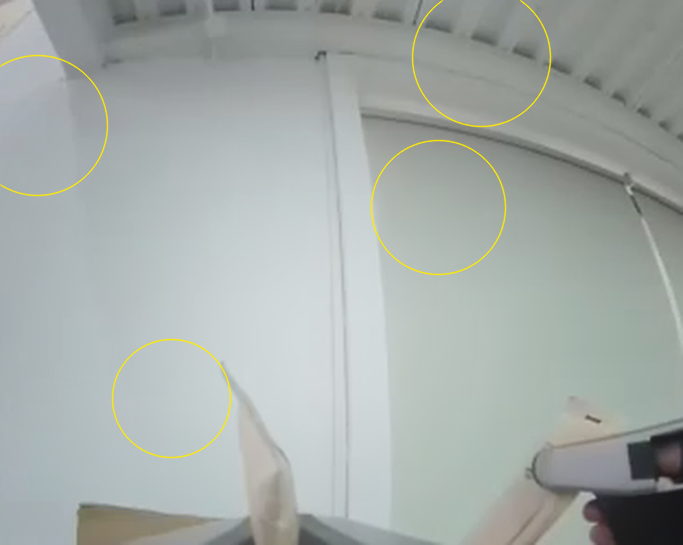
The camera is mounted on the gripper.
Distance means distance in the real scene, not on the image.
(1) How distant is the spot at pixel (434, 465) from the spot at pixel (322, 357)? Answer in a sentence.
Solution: A straight line from the spot at pixel (322, 357) to the spot at pixel (434, 465) would be 45.0 cm long.
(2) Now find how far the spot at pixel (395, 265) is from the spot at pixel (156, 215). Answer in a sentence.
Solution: Measured point to point, the spot at pixel (156, 215) and the spot at pixel (395, 265) are 74.5 cm apart.
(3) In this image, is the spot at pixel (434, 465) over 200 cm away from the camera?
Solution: no
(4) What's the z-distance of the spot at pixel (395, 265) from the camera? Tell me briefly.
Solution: The spot at pixel (395, 265) sits 110.4 cm from the camera.
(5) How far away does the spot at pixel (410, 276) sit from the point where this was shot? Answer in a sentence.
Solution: From where the picture was taken, the spot at pixel (410, 276) is about 109.6 cm away.
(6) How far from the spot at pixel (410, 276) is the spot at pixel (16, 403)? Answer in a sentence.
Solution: The spot at pixel (16, 403) and the spot at pixel (410, 276) are 120.0 cm apart.
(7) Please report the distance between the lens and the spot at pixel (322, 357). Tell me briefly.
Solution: The depth of the spot at pixel (322, 357) is 74.7 cm.
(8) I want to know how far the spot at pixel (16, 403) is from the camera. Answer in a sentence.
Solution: Looking through the camera, the spot at pixel (16, 403) is about 52.7 cm away.
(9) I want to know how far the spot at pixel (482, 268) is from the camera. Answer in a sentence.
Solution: The z-distance from the camera to the spot at pixel (482, 268) is 118.1 cm.
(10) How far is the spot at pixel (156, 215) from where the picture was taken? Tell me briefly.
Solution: The depth of the spot at pixel (156, 215) is 86.4 cm.
